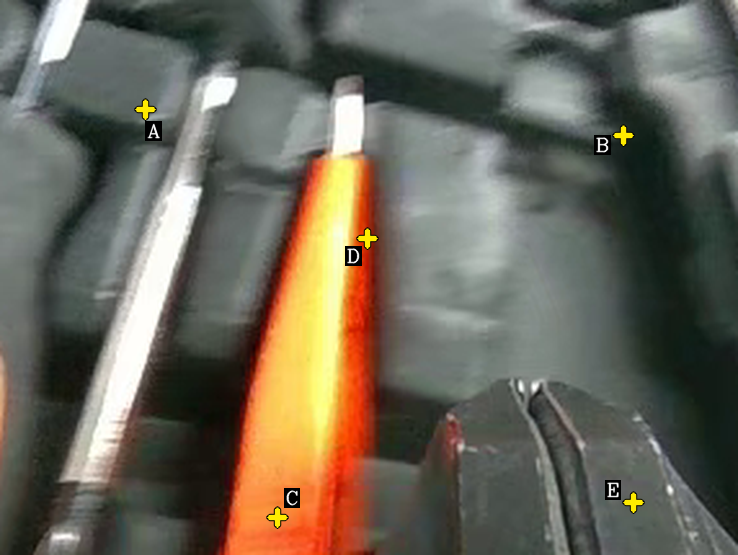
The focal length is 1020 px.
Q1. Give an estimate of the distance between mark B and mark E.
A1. 0.123 m.

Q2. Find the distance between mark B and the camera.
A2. 0.182 m.

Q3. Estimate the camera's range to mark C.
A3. 0.101 m.

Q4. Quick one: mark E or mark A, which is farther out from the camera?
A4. Mark A.

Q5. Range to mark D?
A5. 0.137 m.

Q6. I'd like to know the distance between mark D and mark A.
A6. 0.034 m.

